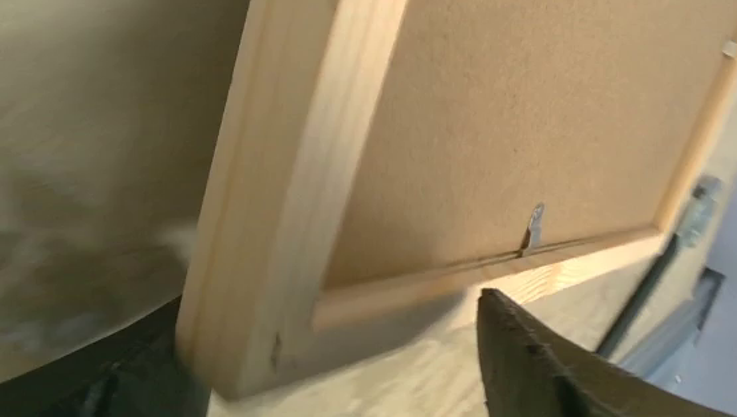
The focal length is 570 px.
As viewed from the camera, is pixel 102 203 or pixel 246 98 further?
pixel 102 203

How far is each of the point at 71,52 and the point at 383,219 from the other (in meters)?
0.08

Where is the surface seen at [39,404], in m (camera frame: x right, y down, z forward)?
(-0.042, 0.025, 0.074)

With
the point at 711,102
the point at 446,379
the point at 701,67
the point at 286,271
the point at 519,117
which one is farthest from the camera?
the point at 711,102

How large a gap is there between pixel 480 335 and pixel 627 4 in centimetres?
15.0

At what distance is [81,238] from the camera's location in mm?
128

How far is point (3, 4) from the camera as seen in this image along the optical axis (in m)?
0.10

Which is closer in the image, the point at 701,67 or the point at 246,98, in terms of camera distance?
the point at 246,98

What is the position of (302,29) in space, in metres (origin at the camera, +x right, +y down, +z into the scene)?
(-0.011, -0.029, 0.092)

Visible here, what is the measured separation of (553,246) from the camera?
0.25 metres

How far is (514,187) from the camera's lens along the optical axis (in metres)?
0.20

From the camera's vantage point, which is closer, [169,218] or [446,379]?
[169,218]

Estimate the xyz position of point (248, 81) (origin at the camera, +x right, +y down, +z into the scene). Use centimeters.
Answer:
(-2.0, -2.1, 9.7)

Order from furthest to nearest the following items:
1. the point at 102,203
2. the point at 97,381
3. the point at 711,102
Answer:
the point at 711,102
the point at 102,203
the point at 97,381

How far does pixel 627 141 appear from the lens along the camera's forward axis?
0.27 metres

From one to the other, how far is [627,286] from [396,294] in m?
0.31

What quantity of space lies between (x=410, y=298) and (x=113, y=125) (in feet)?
0.28

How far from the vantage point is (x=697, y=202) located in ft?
1.35

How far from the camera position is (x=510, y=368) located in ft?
0.36

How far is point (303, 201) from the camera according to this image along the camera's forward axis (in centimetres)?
10.0

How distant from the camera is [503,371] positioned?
11.7 centimetres

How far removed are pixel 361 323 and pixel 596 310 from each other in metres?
0.29
